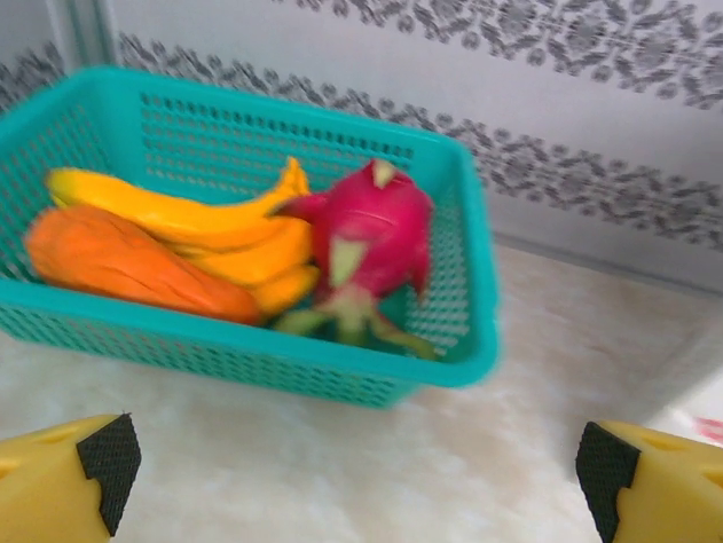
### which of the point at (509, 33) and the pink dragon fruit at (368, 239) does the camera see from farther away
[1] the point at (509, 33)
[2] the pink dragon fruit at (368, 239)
1

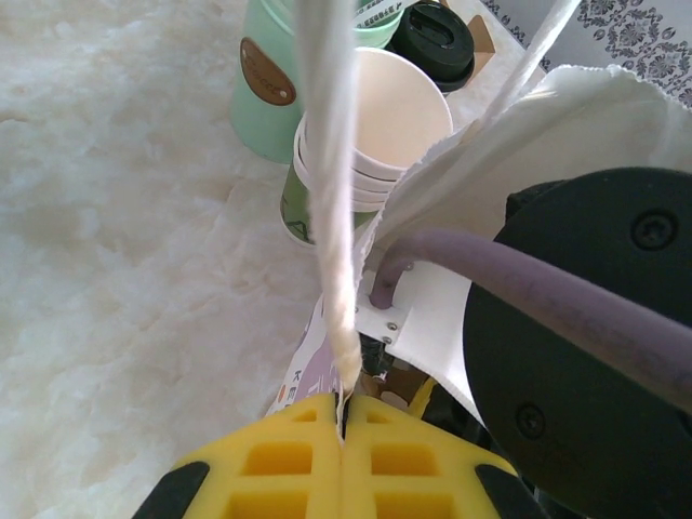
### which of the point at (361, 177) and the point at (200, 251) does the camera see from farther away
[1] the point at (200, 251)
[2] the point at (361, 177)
1

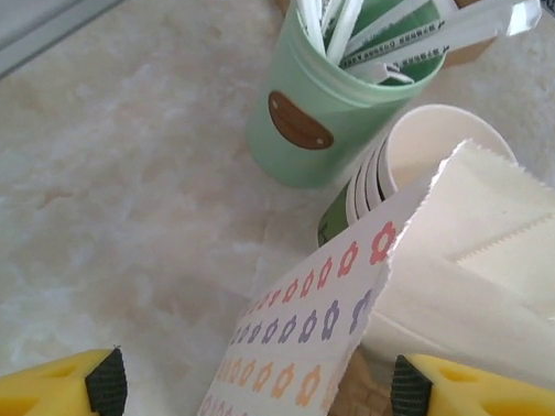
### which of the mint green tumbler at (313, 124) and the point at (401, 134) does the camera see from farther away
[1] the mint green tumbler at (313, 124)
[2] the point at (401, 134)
1

